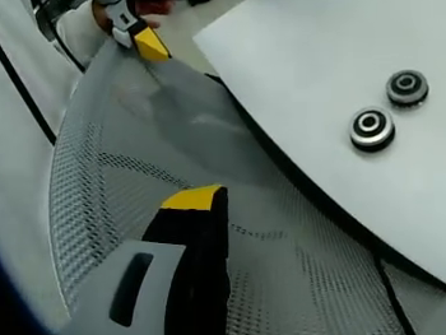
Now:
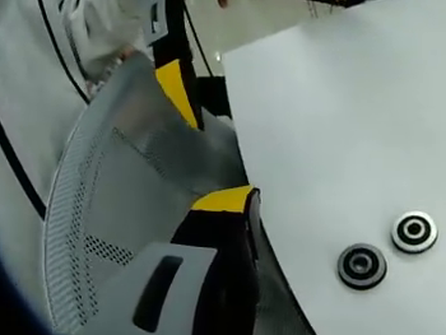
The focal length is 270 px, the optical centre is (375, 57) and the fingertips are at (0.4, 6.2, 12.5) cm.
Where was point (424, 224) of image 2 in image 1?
[415, 78]
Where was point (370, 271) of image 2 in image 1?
[378, 128]
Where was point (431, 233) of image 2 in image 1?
[422, 85]
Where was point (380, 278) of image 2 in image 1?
[388, 134]
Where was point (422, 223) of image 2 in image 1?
[412, 77]
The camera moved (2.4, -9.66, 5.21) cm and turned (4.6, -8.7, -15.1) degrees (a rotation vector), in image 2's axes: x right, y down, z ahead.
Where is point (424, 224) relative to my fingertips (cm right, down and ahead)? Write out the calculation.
Same point in image 1: (415, 78)
Lens distortion: too large to triangulate
Estimated depth: about 20.9 cm
Right of the camera: about 4.5 cm
Down from the camera: about 15.2 cm
From the fingertips = (right, down, depth) - fingertips = (4.5, 15.2, 20.9) - (0.4, 6.2, 12.5) = (4.1, 9.0, 8.4) cm
Between the fingers? no
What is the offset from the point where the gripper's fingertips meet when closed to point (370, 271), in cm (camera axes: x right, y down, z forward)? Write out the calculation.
Same point in image 1: (378, 128)
Lens distortion: too large to triangulate
Estimated depth: about 17.5 cm
Right of the camera: about -0.4 cm
Down from the camera: about 18.0 cm
From the fingertips = (right, down, depth) - fingertips = (-0.4, 18.0, 17.5) - (0.4, 6.2, 12.5) = (-0.8, 11.8, 5.0) cm
Between the fingers? no
